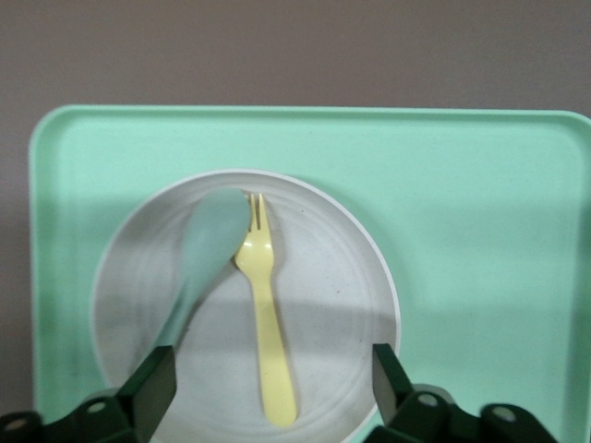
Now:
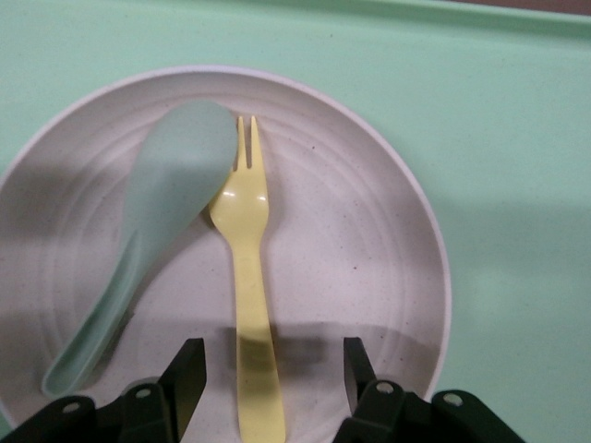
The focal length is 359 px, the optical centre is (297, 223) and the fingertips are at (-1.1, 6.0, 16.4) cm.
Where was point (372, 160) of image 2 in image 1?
[340, 219]
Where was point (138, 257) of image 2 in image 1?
[190, 292]
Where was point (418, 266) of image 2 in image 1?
[379, 289]
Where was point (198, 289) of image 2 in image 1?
[230, 310]
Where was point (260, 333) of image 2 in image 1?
[273, 340]
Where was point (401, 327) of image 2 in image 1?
[372, 333]
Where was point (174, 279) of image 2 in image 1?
[215, 303]
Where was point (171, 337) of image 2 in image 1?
[214, 343]
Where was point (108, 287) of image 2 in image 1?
[172, 312]
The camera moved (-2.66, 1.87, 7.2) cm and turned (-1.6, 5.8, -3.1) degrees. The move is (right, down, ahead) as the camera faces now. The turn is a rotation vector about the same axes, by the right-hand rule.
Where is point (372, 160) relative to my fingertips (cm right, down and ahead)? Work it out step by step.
Match in image 1: (340, 219)
Lens distortion: small
Corrected for the turn = (340, 219) rotated by (1.6, -5.8, 3.1) degrees = (304, 210)
Parallax in x = 304 - 372 = -68 px
Pixels from centre = 304 - 297 = 7 px
Depth = (focal length * move right - pixels from centre * move ahead) / parallax = (359 * (-2.66) - 7 * 7.2) / (-68) = (-954.94 - 50.4) / (-68) = -1005.34 / (-68) = 14.8 cm
Right of the camera = (x - centre x) * depth / focal length = (372 - 297) * 14.8 / 359 = 3.1 cm
Down from the camera = (y - centre y) * depth / focal length = (160 - 223) * 14.8 / 359 = -2.6 cm
From the fingertips = (right, down, depth) - fingertips = (3.1, -2.6, 14.8) - (-1.1, 6.0, 16.4) = (4.2, -8.6, -1.6) cm
Between the fingers? no
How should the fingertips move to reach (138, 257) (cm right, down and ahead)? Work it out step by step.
Match in image 1: (190, 292)
Lens distortion: small
Corrected for the turn = (190, 292) rotated by (1.6, -5.8, 3.1) degrees = (146, 277)
Parallax in y = 277 - 257 = 20 px
Pixels from centre = 277 - 223 = 54 px
Depth = (focal length * move down - pixels from centre * move ahead) / parallax = (359 * 1.87 - 54 * 7.2) / 20 = (671.33 - 388.8) / 20 = 282.53 / 20 = 14.1 cm
Right of the camera = (x - centre x) * depth / focal length = (138 - 297) * 14.1 / 359 = -6.2 cm
Down from the camera = (y - centre y) * depth / focal length = (257 - 223) * 14.1 / 359 = 1.3 cm
From the fingertips = (right, down, depth) - fingertips = (-6.2, 1.3, 14.1) - (-1.1, 6.0, 16.4) = (-5.1, -4.7, -2.3) cm
Between the fingers? no
